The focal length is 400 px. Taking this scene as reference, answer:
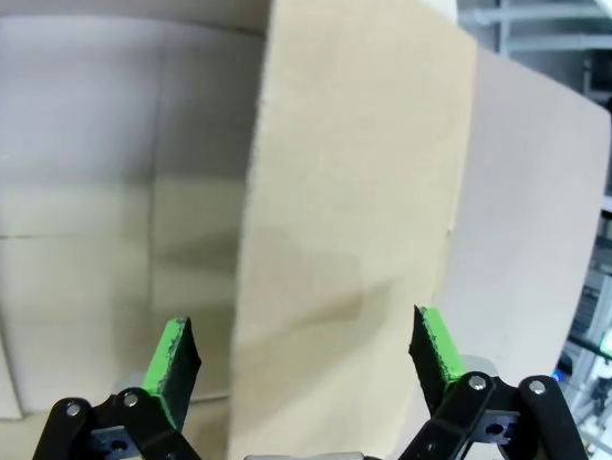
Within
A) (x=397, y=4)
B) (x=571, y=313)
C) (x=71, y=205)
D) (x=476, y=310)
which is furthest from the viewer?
(x=571, y=313)

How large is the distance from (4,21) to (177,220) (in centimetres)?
15.5

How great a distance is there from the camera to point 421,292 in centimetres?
18.1

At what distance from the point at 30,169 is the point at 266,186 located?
15.7cm

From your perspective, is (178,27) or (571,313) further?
(571,313)

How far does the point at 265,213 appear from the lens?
10.9 cm

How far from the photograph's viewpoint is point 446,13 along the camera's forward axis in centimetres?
16.6

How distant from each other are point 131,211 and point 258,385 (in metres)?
0.133

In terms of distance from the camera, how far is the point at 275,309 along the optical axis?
4.85 inches

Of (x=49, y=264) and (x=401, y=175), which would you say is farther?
(x=49, y=264)

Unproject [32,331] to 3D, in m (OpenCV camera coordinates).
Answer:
(-0.164, 0.062, 0.199)

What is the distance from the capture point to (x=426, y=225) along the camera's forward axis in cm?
16.6

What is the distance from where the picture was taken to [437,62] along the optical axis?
14.4 centimetres

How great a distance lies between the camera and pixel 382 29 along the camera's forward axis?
11.9cm

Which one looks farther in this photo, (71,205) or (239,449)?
(71,205)

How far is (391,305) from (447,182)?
0.193ft

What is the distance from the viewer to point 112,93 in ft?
0.630

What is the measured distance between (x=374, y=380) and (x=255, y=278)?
9.6cm

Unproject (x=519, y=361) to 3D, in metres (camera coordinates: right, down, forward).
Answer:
(0.299, 0.183, 0.490)

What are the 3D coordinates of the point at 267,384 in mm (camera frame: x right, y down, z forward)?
(-13, 53, 132)

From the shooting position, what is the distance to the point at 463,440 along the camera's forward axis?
0.276 ft

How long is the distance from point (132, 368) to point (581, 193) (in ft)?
1.825

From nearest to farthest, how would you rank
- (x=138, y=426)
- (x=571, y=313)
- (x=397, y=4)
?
(x=138, y=426) < (x=397, y=4) < (x=571, y=313)
